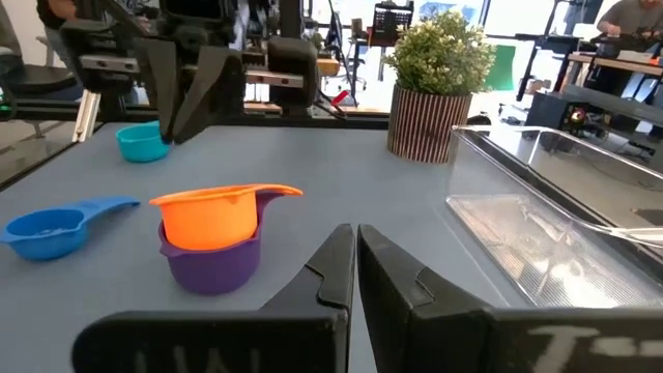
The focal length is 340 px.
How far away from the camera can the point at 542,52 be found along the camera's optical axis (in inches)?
134.72

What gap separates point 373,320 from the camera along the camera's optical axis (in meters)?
0.09

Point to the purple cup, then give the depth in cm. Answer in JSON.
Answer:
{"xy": [212, 264], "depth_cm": 26.3}

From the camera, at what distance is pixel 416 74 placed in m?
0.51

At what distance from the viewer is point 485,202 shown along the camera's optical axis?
384mm

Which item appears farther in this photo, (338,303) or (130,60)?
(130,60)

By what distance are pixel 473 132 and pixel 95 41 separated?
0.38 metres

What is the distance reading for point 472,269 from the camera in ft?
1.05

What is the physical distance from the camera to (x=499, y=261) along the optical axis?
0.33m

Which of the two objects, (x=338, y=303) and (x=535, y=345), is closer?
(x=535, y=345)

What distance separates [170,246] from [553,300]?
1.032 feet

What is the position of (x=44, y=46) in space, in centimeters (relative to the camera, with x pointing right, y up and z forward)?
(-169.3, 84.0, 201.6)

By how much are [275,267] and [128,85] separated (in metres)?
0.19

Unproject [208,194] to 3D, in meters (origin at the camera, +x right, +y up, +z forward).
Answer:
(-0.094, -0.005, 0.267)

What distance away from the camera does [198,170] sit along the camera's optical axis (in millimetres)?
486

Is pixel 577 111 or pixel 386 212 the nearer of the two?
pixel 386 212

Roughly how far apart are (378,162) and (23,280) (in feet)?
1.45

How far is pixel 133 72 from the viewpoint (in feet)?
0.85

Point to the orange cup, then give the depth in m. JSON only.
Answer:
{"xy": [212, 212], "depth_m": 0.261}
